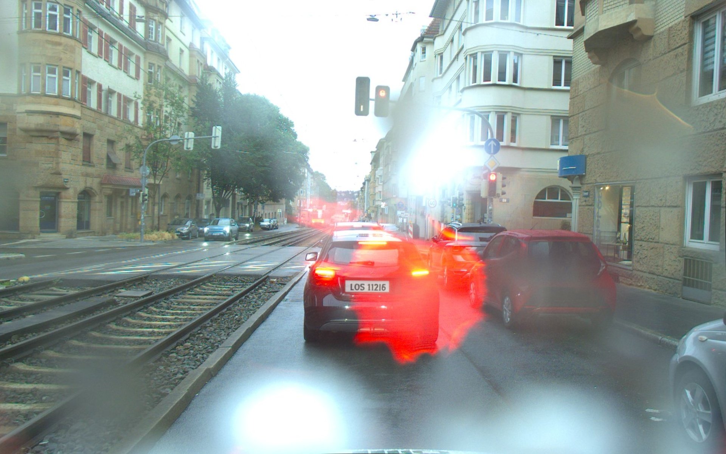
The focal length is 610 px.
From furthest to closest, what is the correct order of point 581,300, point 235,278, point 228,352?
point 235,278 > point 581,300 > point 228,352

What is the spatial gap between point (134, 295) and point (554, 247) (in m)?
8.36

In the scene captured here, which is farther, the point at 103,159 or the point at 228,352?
the point at 103,159

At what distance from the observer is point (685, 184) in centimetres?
1276

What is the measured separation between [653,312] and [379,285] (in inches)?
221

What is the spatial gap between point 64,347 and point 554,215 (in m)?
35.6

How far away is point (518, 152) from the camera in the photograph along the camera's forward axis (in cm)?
3427

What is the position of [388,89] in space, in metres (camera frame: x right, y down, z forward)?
(0.71, -4.56, 21.77)

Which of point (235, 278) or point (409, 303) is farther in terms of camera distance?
point (235, 278)

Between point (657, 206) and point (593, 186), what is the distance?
12.1ft

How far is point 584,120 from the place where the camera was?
18386mm

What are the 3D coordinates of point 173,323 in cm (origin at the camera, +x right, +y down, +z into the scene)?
(-315, 154, 982)

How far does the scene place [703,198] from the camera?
1289 centimetres

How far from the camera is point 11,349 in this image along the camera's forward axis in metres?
6.94

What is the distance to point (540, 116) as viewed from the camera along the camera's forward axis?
113 feet

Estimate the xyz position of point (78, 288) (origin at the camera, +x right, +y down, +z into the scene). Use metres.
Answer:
(-6.60, 1.41, 13.88)

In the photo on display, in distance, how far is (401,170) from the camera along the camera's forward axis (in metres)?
73.1

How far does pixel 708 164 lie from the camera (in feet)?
39.0

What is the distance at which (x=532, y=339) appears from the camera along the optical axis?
28.5 ft

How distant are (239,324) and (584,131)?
525 inches

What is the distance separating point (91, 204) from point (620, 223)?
3291 cm

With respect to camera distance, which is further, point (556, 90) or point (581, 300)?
point (556, 90)

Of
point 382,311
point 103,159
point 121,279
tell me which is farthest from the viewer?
point 103,159
